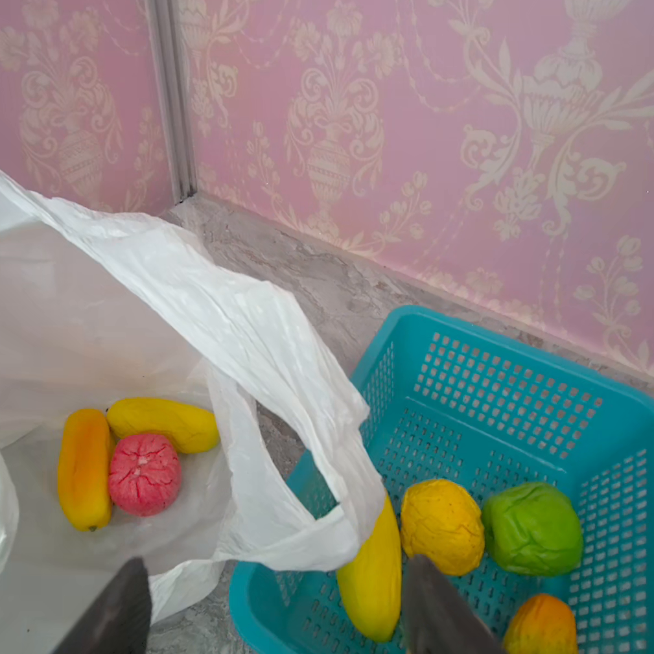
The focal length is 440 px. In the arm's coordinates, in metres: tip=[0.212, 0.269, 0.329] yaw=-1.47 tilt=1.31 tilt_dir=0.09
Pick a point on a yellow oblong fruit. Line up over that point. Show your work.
Yellow oblong fruit: at (372, 580)
Where the gripper would land: below the picture
Offset right in the picture: about 0.084 m
Offset up in the picture: about 0.096 m
Picture right, in the arm's axes = (cos(yaw), sin(yaw)) = (cos(-1.47), sin(-1.47)) = (0.101, -0.995)
Picture up, in the arm's axes = (-sin(yaw), cos(yaw)) = (0.995, 0.101)
Move = offset right * picture right + offset up * picture up = 0.084 * (0.101, -0.995) + 0.096 * (0.995, 0.101) = (0.104, -0.074) m
Goal = tip + move = (0.212, 0.269) + (0.104, -0.074) = (0.316, 0.195) m
Length of the move = sqrt(0.104^2 + (-0.074)^2) = 0.128 m
Lined up before the move (within 0.02 m)? 0.128 >= 0.02, so no
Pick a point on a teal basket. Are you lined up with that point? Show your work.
Teal basket: at (524, 384)
Where the gripper would land: below the picture
Offset right in the picture: about 0.269 m
Offset up in the picture: about 0.263 m
Picture right, in the arm's axes = (cos(yaw), sin(yaw)) = (cos(-1.47), sin(-1.47)) = (0.101, -0.995)
Picture up, in the arm's axes = (-sin(yaw), cos(yaw)) = (0.995, 0.101)
Move = offset right * picture right + offset up * picture up = 0.269 * (0.101, -0.995) + 0.263 * (0.995, 0.101) = (0.289, -0.241) m
Goal = tip + move = (0.212, 0.269) + (0.289, -0.241) = (0.501, 0.028) m
Length of the move = sqrt(0.289^2 + (-0.241)^2) = 0.376 m
Lined up (within 0.02 m)? 0.376 >= 0.02, so no
